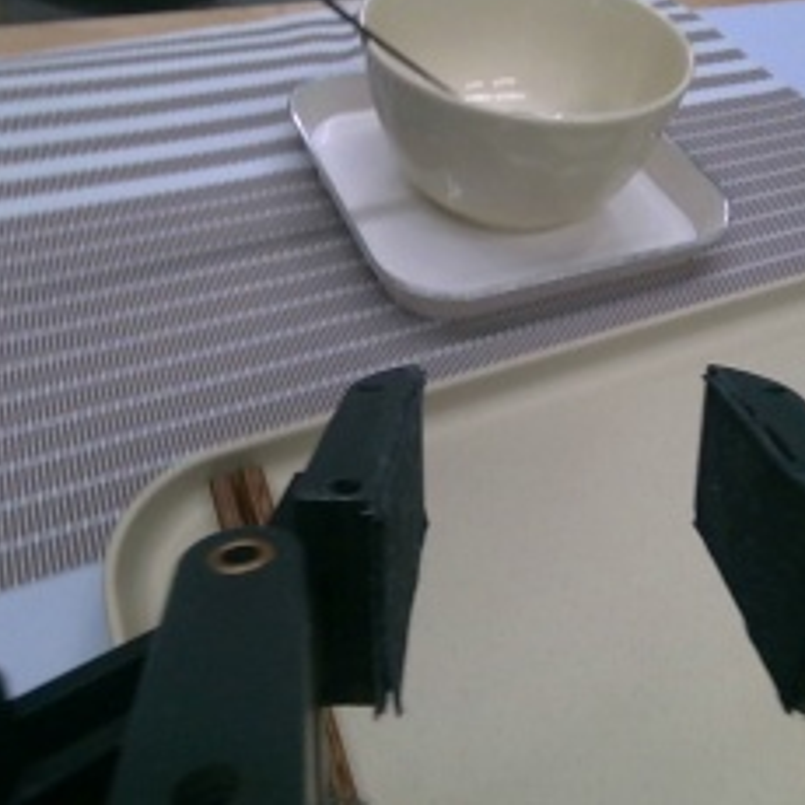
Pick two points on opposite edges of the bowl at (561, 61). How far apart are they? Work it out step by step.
Physical size ≈ 10.4 cm
Edges: (372, 98), (680, 98)
Size in pixels = 680 - 372 = 308 px
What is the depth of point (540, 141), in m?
0.240
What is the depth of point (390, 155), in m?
0.325
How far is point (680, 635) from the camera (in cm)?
20.0
